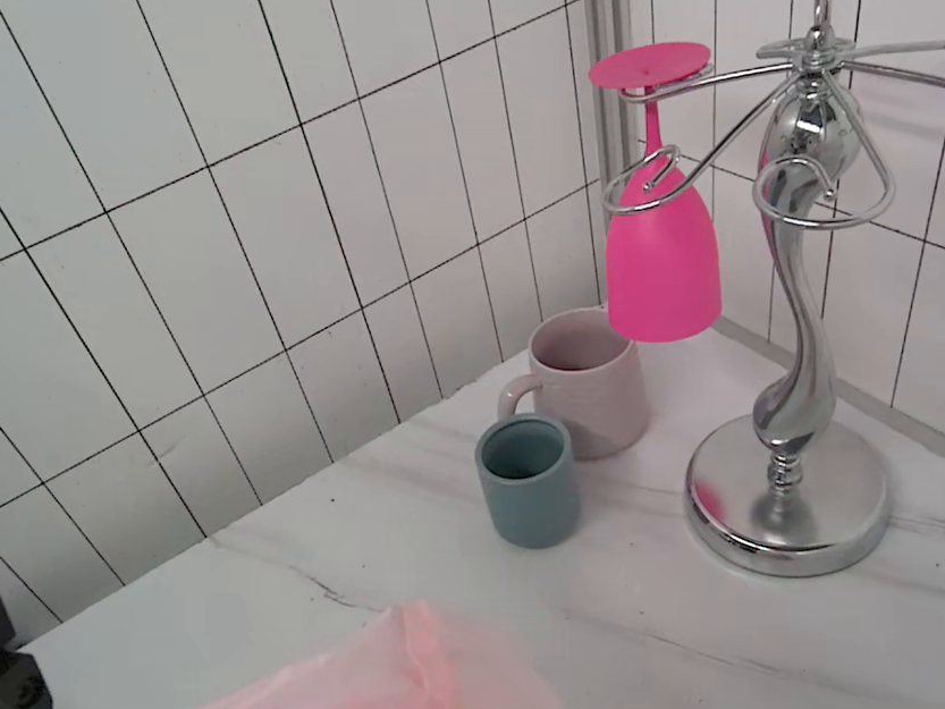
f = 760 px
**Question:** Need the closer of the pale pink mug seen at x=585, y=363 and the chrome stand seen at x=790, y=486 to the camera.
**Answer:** The chrome stand

